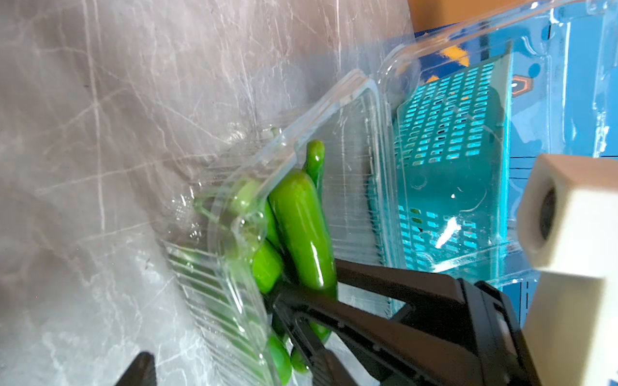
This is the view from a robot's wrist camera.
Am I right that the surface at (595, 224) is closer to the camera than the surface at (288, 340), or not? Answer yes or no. Yes
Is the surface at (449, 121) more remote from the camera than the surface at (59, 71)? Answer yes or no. Yes
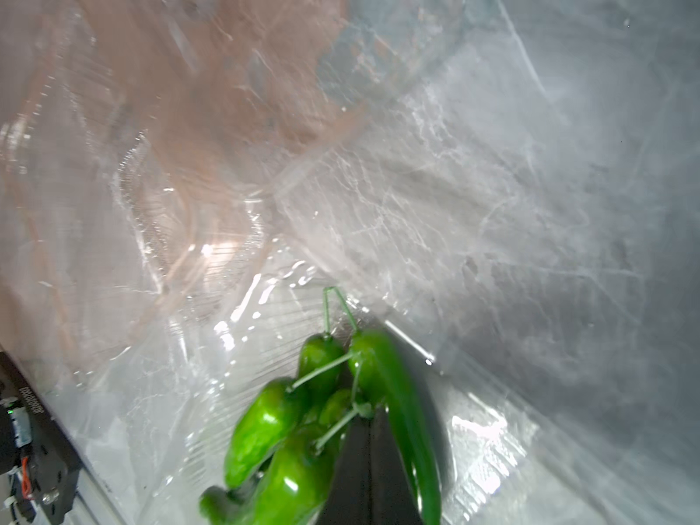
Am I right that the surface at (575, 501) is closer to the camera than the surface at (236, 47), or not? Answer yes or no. Yes
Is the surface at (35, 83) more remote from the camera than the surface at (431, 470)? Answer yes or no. Yes
